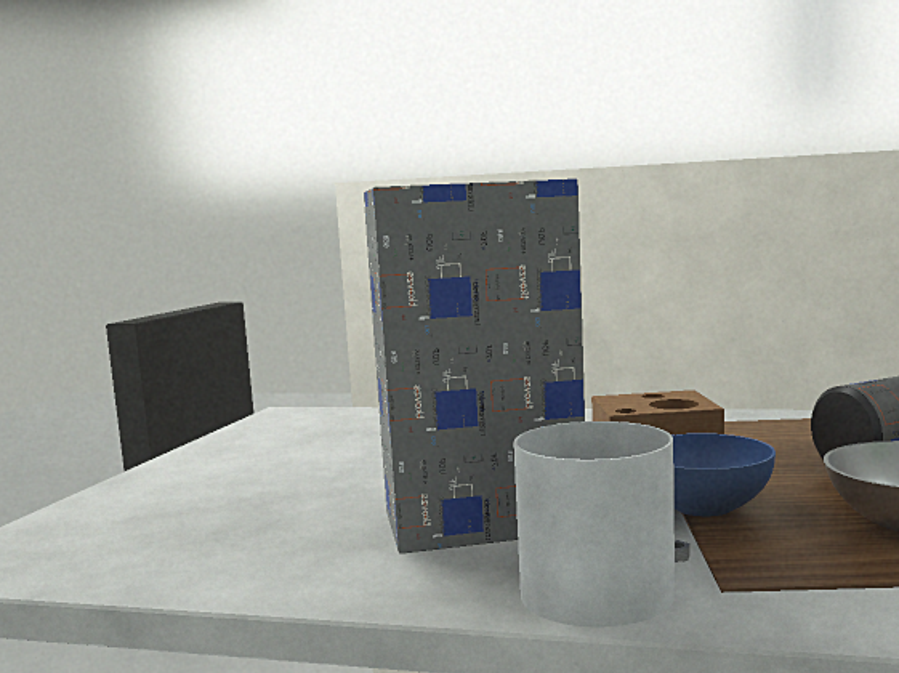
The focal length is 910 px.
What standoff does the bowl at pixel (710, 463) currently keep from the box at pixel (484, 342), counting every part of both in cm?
4.4 centimetres.
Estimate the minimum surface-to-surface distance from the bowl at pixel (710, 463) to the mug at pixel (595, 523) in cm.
5.4 centimetres.
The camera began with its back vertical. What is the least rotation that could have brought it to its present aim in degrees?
7 deg.
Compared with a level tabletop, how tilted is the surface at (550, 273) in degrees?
90 deg.
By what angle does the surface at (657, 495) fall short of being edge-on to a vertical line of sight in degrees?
0 deg.
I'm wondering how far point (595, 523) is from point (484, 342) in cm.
17.0 centimetres.
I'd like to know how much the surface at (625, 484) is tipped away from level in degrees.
90 deg.
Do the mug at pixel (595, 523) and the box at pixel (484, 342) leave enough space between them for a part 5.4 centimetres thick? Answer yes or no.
No.
